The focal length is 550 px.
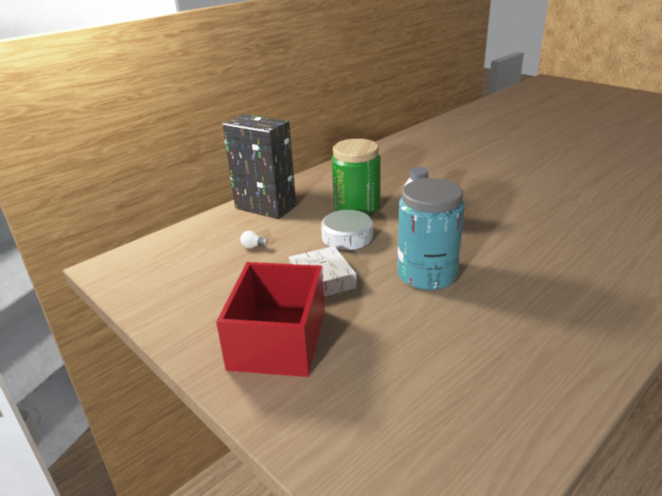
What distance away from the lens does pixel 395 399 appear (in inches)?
24.06

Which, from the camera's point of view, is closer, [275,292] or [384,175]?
[275,292]

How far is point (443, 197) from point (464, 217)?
259 millimetres

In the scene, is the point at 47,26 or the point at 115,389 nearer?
the point at 115,389

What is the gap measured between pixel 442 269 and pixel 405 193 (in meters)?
0.119

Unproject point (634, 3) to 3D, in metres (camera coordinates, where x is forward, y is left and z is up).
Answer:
(1.486, -0.826, 0.666)

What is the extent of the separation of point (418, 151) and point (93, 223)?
711 millimetres

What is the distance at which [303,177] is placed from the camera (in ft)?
3.734

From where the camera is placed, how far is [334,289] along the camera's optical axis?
780 mm

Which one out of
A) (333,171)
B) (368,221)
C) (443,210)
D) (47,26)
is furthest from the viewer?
(47,26)

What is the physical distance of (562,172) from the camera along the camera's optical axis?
110.6 centimetres

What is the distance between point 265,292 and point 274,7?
2.542 feet

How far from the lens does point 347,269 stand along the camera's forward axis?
79.0 cm

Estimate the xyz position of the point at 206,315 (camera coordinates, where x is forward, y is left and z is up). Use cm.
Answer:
(75.5, 17.2, -9.3)

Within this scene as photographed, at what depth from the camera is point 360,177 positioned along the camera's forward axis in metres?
0.930

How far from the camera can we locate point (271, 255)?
883mm

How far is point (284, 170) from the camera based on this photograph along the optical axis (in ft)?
3.155
